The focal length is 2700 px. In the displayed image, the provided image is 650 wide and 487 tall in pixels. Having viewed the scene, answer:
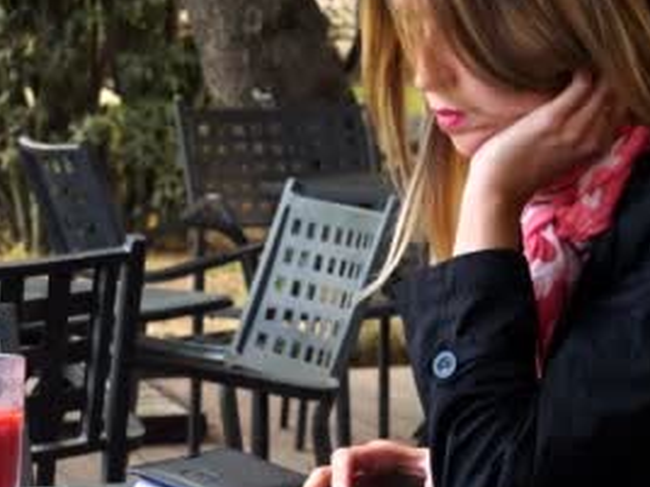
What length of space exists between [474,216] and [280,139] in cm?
585

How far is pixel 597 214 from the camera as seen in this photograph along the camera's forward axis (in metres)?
2.59

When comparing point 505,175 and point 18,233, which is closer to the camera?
point 505,175

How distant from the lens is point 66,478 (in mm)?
7216

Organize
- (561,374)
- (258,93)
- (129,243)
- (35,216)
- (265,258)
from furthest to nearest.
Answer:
(35,216)
(258,93)
(265,258)
(129,243)
(561,374)

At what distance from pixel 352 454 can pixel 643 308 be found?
1.32 ft

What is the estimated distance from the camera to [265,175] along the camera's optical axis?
8450 millimetres

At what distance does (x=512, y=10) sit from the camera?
2.55m

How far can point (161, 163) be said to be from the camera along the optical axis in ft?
42.7

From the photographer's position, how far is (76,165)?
649 centimetres

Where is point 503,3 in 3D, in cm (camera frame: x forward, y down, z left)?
(256, -23, -17)

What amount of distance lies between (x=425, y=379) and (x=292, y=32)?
8276 millimetres

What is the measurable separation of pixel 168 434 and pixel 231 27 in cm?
310

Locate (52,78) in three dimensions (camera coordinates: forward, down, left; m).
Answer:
(13.12, -0.80, 1.32)

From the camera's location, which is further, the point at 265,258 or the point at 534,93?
the point at 265,258

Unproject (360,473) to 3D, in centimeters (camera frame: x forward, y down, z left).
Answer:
(273, 23, -4)

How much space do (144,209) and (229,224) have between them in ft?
17.5

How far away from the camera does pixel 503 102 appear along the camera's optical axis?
8.65 ft

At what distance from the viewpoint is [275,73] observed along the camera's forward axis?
424 inches

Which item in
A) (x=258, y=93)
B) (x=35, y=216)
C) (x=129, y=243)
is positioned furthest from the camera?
(x=35, y=216)

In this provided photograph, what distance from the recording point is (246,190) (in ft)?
27.7

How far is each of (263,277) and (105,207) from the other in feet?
2.49

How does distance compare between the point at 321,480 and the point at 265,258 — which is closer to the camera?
the point at 321,480
